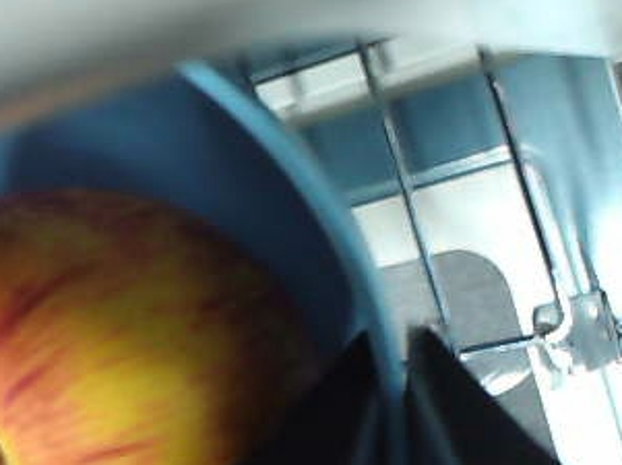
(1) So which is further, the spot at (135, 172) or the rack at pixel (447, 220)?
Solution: The rack at pixel (447, 220)
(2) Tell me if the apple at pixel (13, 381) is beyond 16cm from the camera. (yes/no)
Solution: No
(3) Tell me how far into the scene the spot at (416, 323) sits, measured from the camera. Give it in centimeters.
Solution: 21.6cm
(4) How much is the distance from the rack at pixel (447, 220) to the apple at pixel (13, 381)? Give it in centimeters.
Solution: 10.8cm
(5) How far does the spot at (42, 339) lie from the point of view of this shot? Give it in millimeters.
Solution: 120mm
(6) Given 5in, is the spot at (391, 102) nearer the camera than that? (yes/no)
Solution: No
